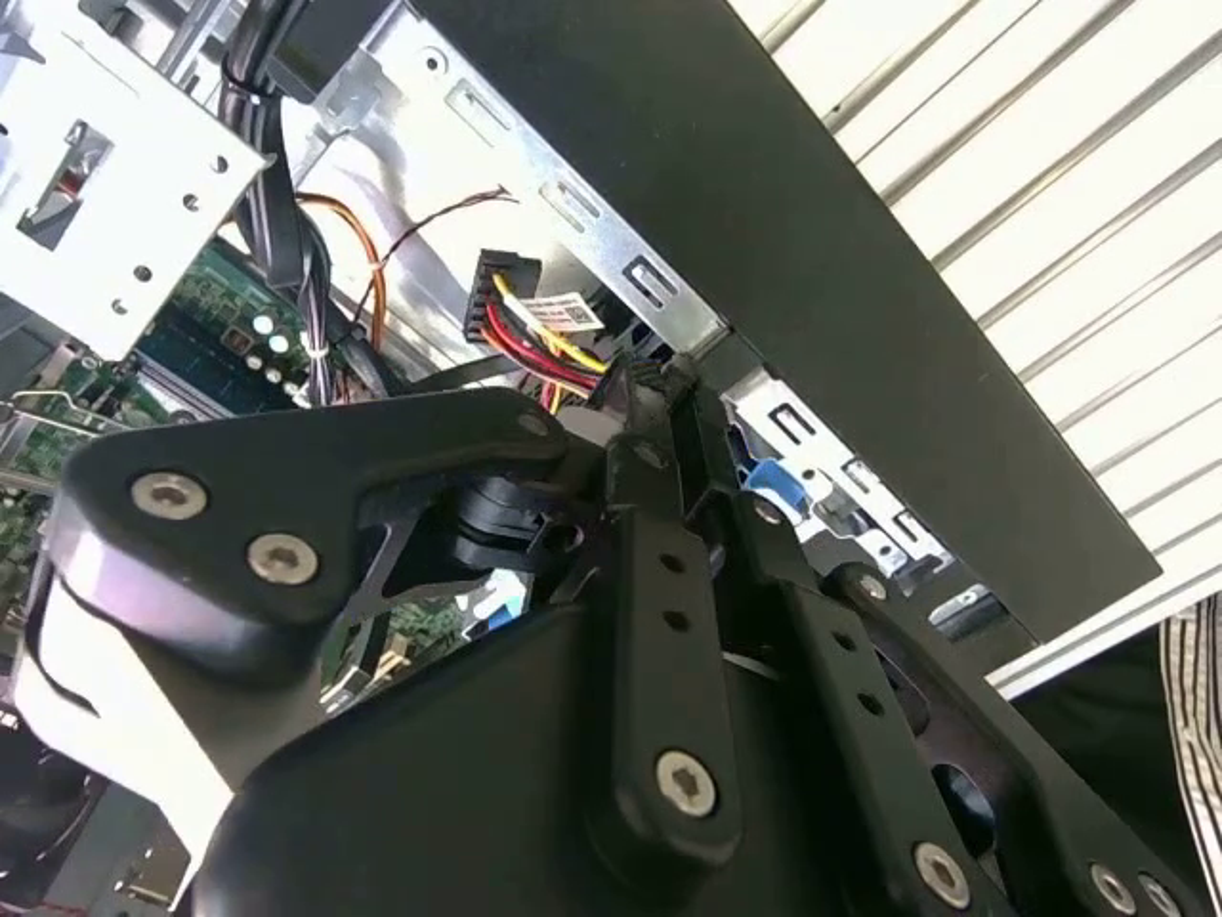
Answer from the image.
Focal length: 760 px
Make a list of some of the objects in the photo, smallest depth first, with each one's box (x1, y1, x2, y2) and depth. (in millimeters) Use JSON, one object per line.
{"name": "black cable bundle", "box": [220, 0, 405, 405], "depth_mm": 196}
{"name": "orange wire", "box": [296, 193, 390, 350], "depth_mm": 300}
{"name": "green circuit board", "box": [172, 243, 309, 378], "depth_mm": 308}
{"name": "green circuit board", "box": [391, 596, 464, 653], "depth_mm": 416}

